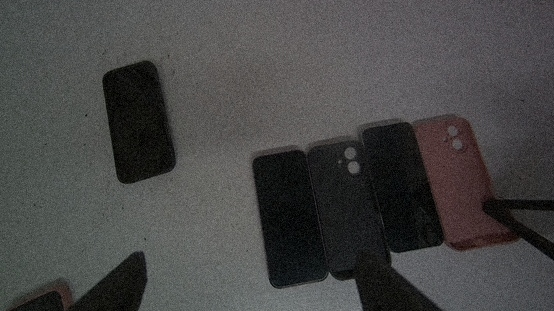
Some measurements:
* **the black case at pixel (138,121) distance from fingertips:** 10.2in.
